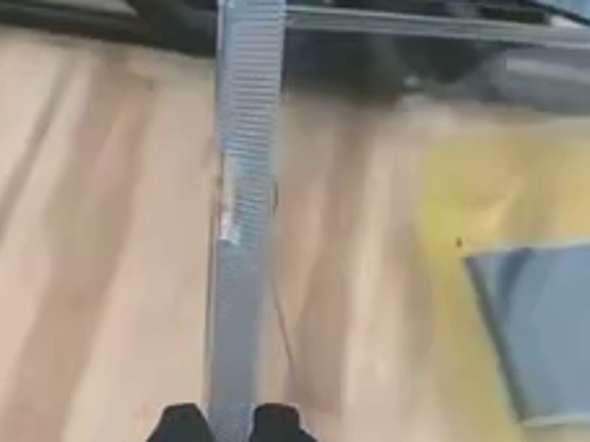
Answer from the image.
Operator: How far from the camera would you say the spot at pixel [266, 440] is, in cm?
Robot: 9.2 centimeters
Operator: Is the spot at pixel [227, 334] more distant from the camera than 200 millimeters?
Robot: no
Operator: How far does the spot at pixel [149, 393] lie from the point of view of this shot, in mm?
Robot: 544 millimeters
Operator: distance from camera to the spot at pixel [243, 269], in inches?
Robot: 4.1 inches
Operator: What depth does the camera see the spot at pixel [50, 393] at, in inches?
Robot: 21.0 inches
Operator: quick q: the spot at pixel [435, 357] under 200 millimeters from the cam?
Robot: no
